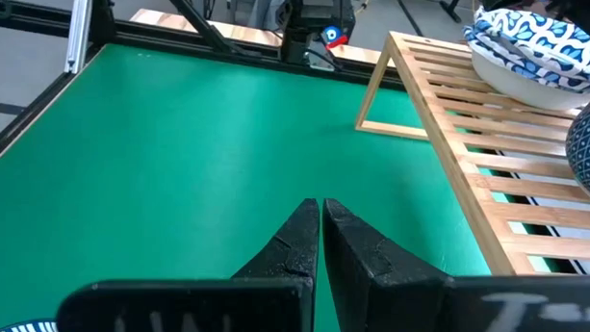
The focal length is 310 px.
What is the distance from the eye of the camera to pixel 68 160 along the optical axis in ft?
1.295

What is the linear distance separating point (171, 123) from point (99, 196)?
156 mm

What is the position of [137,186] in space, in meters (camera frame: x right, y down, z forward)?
(-0.194, 0.025, 0.385)

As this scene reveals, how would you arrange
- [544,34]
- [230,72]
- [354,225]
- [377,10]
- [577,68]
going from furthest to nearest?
[377,10] > [230,72] > [544,34] > [577,68] > [354,225]

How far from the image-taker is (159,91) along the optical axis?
0.527 m

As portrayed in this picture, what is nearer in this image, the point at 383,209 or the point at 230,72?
the point at 383,209

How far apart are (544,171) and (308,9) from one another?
0.439 meters

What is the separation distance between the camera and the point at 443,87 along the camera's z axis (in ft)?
1.142

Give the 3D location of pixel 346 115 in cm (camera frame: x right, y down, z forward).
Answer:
(9.4, -9.2, 57.5)

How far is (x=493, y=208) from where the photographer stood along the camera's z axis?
8.90 inches

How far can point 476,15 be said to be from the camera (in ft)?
1.197

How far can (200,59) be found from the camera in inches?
24.77

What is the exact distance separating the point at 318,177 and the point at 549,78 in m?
0.281

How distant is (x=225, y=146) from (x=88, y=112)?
0.211 metres

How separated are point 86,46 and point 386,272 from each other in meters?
0.662

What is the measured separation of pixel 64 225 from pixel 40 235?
0.068 ft

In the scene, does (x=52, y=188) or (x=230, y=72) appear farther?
(x=230, y=72)

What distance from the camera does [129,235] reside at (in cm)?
33.9

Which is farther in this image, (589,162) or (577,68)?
(577,68)

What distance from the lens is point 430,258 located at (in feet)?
1.271

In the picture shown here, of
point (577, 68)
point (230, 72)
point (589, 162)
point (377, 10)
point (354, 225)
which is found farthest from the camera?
point (377, 10)

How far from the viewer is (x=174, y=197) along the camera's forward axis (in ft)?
1.257

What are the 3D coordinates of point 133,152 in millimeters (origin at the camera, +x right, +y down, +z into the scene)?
(-218, -18, 423)
